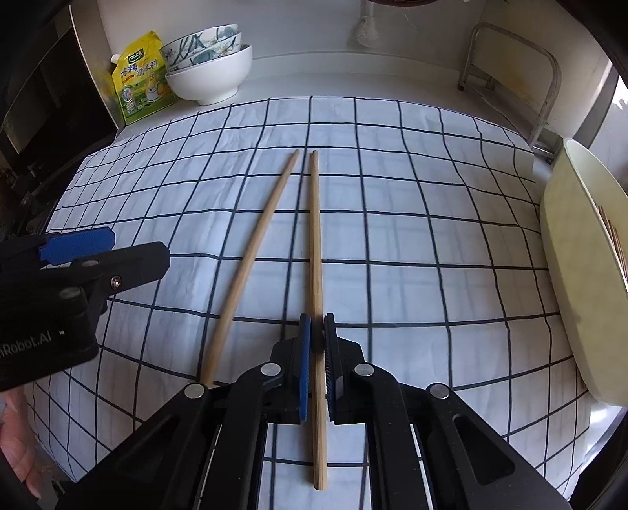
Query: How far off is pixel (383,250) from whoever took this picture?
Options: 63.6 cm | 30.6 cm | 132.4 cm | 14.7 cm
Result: 14.7 cm
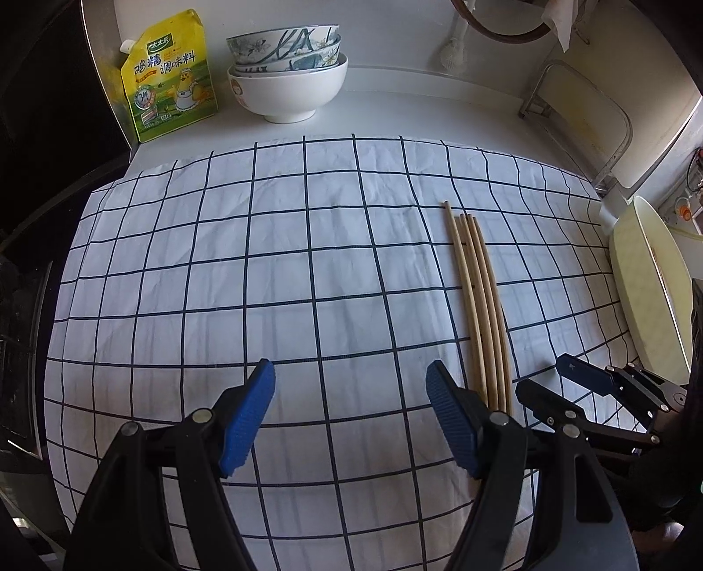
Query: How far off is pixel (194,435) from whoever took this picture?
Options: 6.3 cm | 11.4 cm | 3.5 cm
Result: 6.3 cm
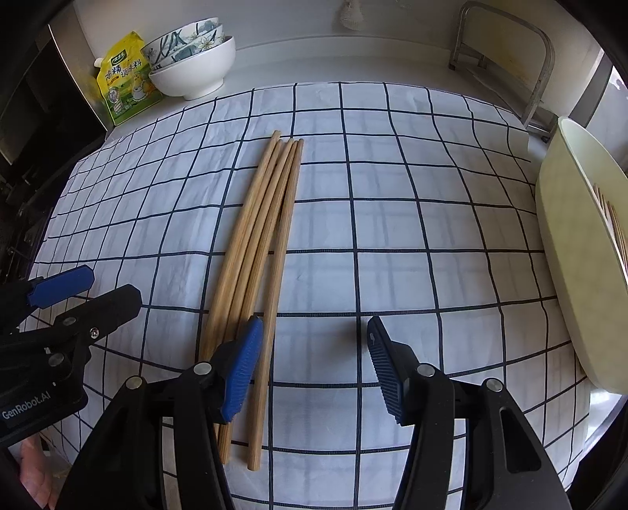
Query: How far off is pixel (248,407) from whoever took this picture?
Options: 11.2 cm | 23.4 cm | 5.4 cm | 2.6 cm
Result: 11.2 cm
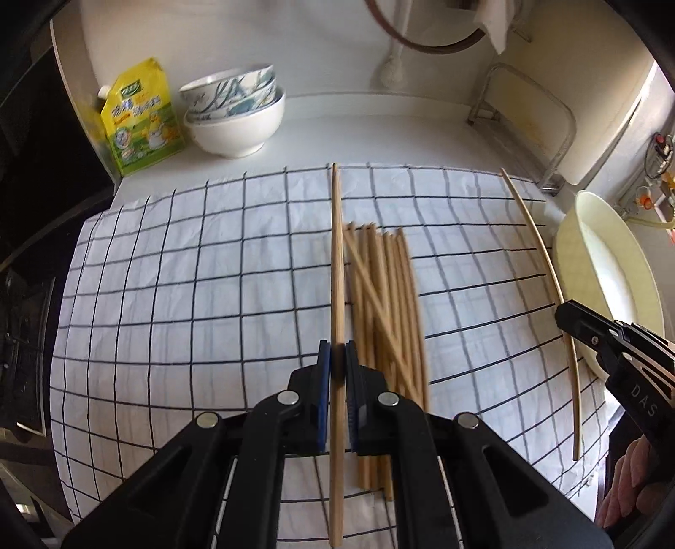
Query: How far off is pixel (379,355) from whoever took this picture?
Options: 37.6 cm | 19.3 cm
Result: 19.3 cm
